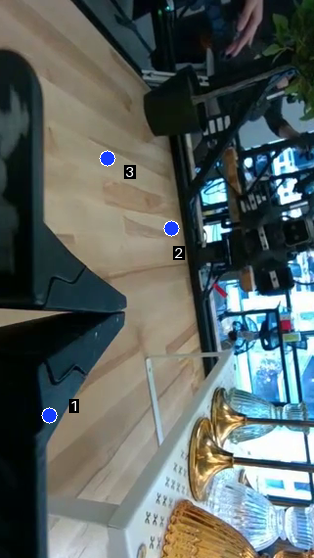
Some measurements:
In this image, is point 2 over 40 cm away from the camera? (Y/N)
Y.
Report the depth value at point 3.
About 47 cm.
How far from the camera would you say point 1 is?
About 6 cm.
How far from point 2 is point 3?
About 25 cm.
